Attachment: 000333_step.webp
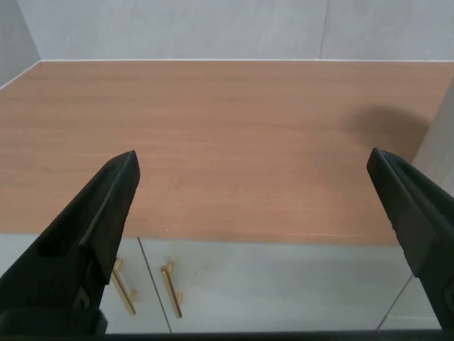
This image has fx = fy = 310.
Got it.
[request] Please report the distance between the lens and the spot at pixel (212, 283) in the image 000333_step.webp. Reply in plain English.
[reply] It's about 45.5 centimeters away.
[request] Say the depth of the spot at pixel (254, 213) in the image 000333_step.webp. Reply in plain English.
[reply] The spot at pixel (254, 213) in the image 000333_step.webp sits about 39.7 centimeters away.
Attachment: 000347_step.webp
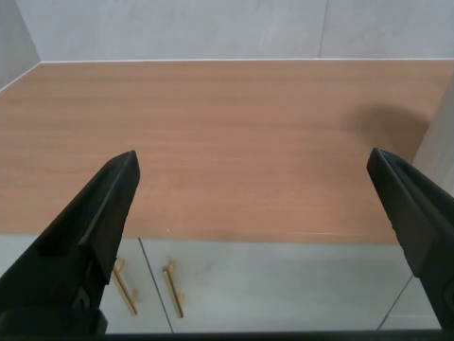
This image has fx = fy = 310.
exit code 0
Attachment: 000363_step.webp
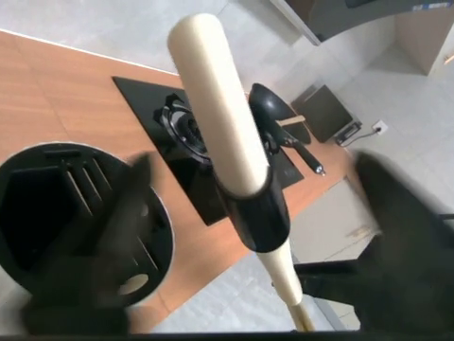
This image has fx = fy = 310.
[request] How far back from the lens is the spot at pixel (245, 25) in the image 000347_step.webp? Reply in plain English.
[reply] The depth is 76.4 centimeters.
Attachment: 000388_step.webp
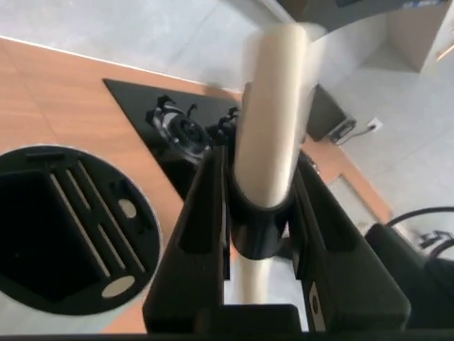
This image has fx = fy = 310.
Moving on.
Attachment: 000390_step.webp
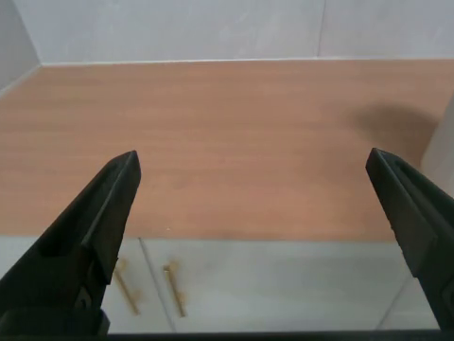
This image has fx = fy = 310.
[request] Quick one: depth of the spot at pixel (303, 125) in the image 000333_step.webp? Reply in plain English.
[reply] Around 55.4 centimeters.
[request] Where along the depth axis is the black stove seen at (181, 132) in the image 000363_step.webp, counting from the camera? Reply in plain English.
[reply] I'd say 71.2 centimeters.
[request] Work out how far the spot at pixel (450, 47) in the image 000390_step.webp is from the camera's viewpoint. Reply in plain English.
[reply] About 77.9 centimeters.
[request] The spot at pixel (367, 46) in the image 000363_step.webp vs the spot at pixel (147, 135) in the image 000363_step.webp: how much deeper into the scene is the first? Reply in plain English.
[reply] Around 91.0 centimeters deeper.
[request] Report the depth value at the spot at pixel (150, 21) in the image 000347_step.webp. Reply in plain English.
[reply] The spot at pixel (150, 21) in the image 000347_step.webp sits about 76.9 centimeters away.
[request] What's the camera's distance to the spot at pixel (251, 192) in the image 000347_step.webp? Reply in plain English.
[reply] Estimated at 42.6 centimeters.
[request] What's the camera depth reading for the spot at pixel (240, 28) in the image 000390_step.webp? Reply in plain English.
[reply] It's roughly 77.0 centimeters from the lens.
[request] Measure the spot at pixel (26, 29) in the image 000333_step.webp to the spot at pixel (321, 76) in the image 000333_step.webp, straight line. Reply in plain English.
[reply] I'd say 74.9 centimeters.
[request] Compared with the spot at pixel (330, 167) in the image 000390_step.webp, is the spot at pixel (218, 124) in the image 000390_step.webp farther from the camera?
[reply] Yes
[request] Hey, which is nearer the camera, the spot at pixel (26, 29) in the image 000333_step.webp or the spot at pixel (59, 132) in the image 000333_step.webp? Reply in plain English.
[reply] The spot at pixel (59, 132) in the image 000333_step.webp is closer.
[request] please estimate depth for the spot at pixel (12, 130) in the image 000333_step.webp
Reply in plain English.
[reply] Roughly 57.9 centimeters.
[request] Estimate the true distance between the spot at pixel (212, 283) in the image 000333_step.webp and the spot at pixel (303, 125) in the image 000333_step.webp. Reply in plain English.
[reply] About 31.1 centimeters apart.
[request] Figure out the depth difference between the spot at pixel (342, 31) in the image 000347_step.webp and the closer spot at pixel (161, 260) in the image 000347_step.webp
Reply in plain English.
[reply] It's 35.0 centimeters farther away.
